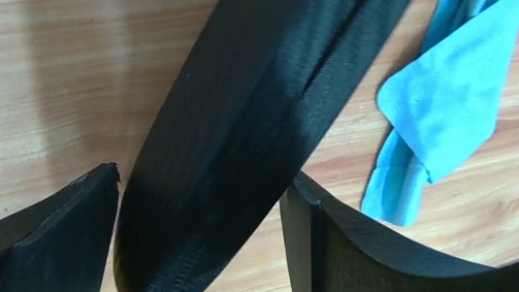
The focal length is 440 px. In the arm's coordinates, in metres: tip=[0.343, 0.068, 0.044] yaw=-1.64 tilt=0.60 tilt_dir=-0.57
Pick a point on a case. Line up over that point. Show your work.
Case: pixel (266, 80)
Spot straight below the gripper: (179, 148)
Error right in the picture ≈ 0.003 m
Error up in the picture ≈ 0.044 m
Picture right, in the arm's axes = (cos(yaw), sin(yaw)) = (cos(-1.64), sin(-1.64)) = (-0.069, -0.998)
Picture up, in the arm's axes = (-sin(yaw), cos(yaw)) = (0.998, -0.069)
Move = error right × picture right + error up × picture up = 0.003 × (-0.069, -0.998) + 0.044 × (0.998, -0.069) = (0.044, -0.006) m
Goal = tip + move = (0.343, 0.068) + (0.044, -0.006) = (0.387, 0.062) m
Length of the move = √(0.044² + (-0.006)²) = 0.044 m
Already lined up (within 0.02 m)? 0.044 ≥ 0.02, so no
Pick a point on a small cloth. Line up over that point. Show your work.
Small cloth: pixel (442, 96)
Spot straight below the gripper: (179, 148)
Error right in the picture ≈ 0.112 m
Error up in the picture ≈ 0.015 m
Picture right, in the arm's axes = (cos(yaw), sin(yaw)) = (cos(-1.64), sin(-1.64)) = (-0.069, -0.998)
Picture up, in the arm's axes = (-sin(yaw), cos(yaw)) = (0.998, -0.069)
Move = error right × picture right + error up × picture up = 0.112 × (-0.069, -0.998) + 0.015 × (0.998, -0.069) = (0.007, -0.113) m
Goal = tip + move = (0.343, 0.068) + (0.007, -0.113) = (0.350, -0.045) m
Length of the move = √(0.007² + (-0.113)²) = 0.113 m
Already lined up (within 0.02 m)? 0.113 ≥ 0.02, so no
